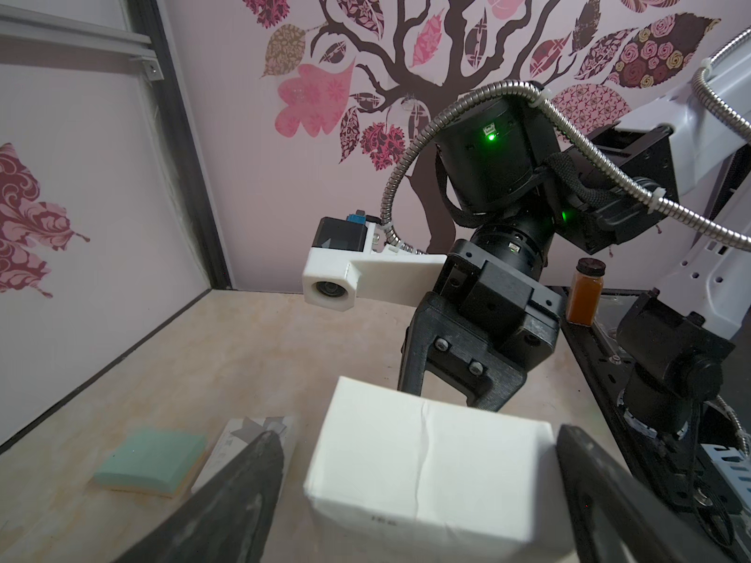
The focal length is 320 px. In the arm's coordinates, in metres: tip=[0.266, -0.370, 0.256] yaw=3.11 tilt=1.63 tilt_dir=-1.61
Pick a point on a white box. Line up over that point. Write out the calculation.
White box: at (429, 477)
Spot straight below the gripper: (416, 447)
Gap right in the picture ≈ 0.003 m
Gap up in the picture ≈ -0.010 m
Picture right, in the arm's axes = (cos(yaw), sin(yaw)) = (cos(3.11), sin(3.11)) = (-1.000, 0.032)
Picture up, in the arm's axes = (-sin(yaw), cos(yaw)) = (-0.032, -1.000)
Move = gap right * picture right + gap up * picture up = 0.003 * (-1.000, 0.032) + (-0.010) * (-0.032, -1.000) = (-0.003, 0.010) m
Goal = tip + move = (0.266, -0.370) + (-0.003, 0.010) = (0.263, -0.360) m
Length of the move = sqrt((-0.003)^2 + 0.010^2) = 0.010 m
Already lined up (within 0.02 m)? 0.010 < 0.02, so yes
